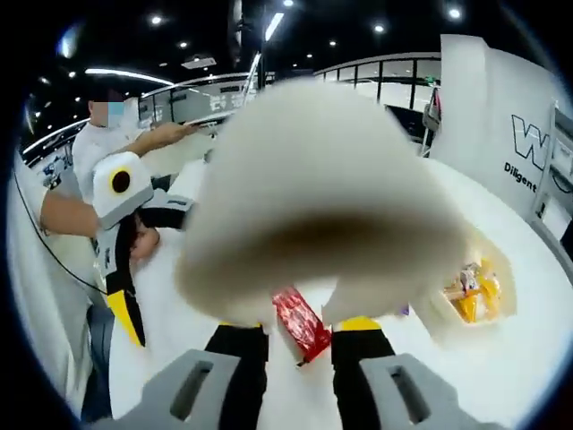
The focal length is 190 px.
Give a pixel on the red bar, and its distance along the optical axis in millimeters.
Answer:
(299, 322), 139 millimeters

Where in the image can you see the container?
[474, 296]

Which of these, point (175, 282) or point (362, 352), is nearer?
point (362, 352)

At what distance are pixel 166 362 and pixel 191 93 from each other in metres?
6.177

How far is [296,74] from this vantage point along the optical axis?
1.899 m

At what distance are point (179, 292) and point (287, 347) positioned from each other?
0.122 m

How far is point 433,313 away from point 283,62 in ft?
18.949

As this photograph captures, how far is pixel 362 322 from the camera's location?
0.264 ft

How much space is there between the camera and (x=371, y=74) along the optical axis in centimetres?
304.9

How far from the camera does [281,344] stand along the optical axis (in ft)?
0.431

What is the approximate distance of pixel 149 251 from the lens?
19.1 centimetres

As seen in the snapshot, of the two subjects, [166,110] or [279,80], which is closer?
[279,80]

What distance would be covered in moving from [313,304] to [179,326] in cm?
12.9

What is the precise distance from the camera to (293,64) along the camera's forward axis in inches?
151.73

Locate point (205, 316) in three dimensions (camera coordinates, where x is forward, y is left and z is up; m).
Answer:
(0.144, 0.084, -0.084)

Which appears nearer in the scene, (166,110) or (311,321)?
(311,321)

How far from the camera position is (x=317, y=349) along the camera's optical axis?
121 millimetres

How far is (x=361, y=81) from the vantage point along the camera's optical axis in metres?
3.396

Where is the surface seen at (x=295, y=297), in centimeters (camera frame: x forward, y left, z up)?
(15.6, 0.2, -6.4)
